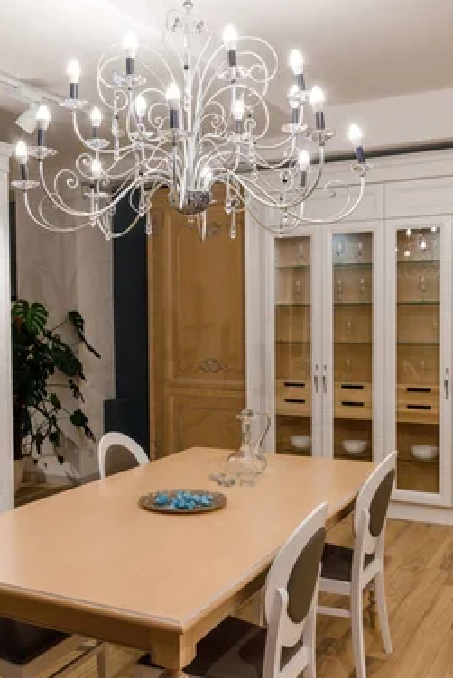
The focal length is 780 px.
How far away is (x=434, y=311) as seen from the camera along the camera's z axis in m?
5.12

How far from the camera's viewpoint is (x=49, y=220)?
6.34 metres

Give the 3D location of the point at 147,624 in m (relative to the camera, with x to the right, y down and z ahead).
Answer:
(-0.18, 0.64, 1.71)

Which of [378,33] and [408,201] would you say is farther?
[408,201]

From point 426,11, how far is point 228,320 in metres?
2.64

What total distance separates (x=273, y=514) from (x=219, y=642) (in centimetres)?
51

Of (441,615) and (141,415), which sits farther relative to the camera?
(141,415)

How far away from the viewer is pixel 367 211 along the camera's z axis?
519cm

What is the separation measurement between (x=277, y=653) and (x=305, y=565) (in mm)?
240

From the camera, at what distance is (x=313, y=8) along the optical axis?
3.41 m

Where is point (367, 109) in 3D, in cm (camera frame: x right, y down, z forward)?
(87, -142, 500)

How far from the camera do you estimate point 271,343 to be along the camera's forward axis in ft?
18.0

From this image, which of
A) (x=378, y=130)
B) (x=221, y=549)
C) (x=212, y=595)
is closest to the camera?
(x=212, y=595)

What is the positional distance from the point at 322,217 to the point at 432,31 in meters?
1.71

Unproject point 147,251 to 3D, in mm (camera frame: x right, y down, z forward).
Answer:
(-619, -676, 6096)

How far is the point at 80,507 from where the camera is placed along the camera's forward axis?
8.84 ft

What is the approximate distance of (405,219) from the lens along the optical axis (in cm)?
510

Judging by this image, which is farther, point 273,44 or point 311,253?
point 311,253

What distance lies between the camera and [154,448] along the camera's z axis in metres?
5.94

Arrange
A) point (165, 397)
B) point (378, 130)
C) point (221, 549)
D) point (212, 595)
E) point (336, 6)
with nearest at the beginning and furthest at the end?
point (212, 595) < point (221, 549) < point (336, 6) < point (378, 130) < point (165, 397)

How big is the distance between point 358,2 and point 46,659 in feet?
9.23

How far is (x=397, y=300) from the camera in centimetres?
517

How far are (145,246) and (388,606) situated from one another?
3.51 meters
